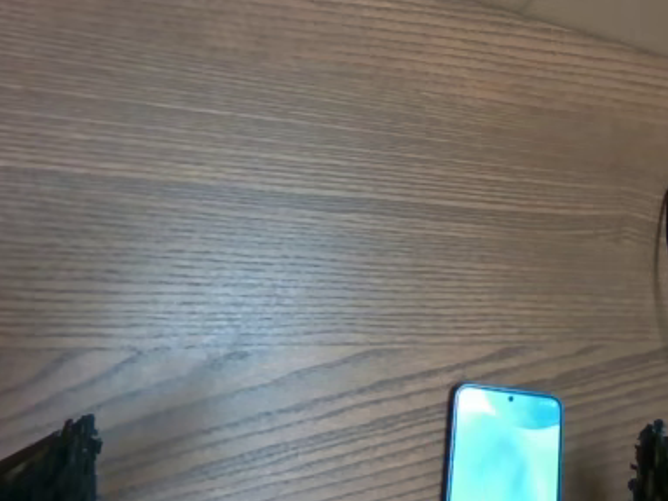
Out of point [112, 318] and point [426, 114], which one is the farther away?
point [426, 114]
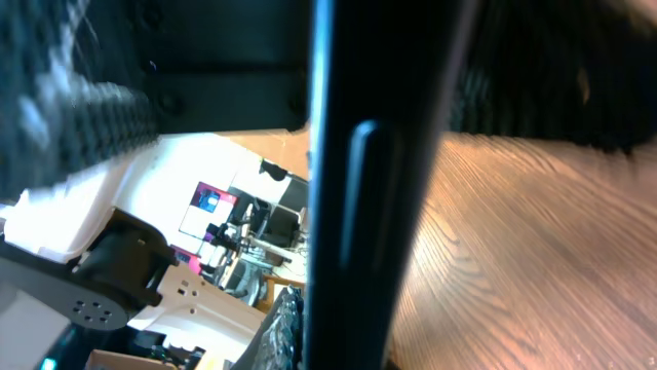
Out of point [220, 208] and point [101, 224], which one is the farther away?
point [220, 208]
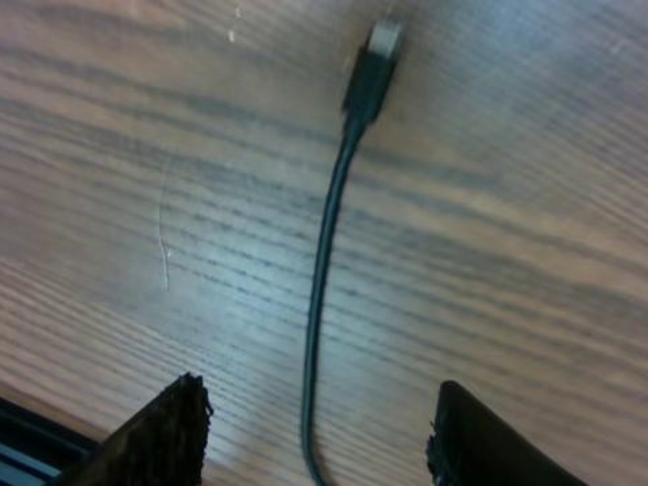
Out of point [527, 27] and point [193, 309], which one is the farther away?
point [193, 309]
